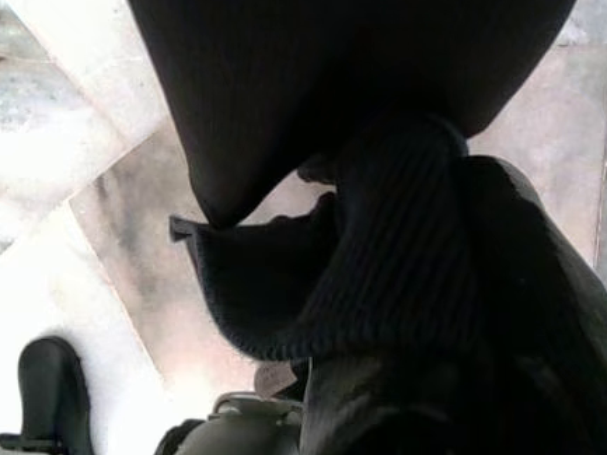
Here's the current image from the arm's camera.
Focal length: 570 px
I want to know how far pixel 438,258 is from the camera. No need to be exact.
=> 6 cm
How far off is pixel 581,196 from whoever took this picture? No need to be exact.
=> 64 cm
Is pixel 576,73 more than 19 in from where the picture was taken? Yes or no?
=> yes
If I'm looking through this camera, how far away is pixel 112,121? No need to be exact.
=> 68 cm
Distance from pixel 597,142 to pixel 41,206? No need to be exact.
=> 65 cm
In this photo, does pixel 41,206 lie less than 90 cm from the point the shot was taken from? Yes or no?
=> yes
